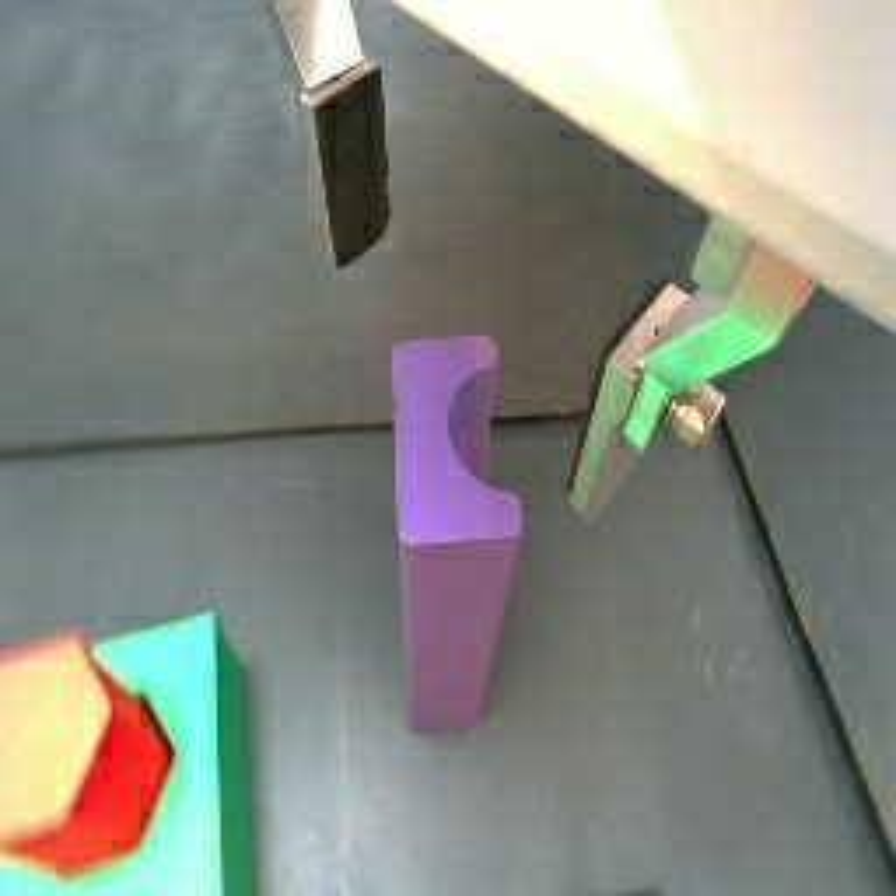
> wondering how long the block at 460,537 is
150 mm
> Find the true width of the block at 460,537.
34 mm
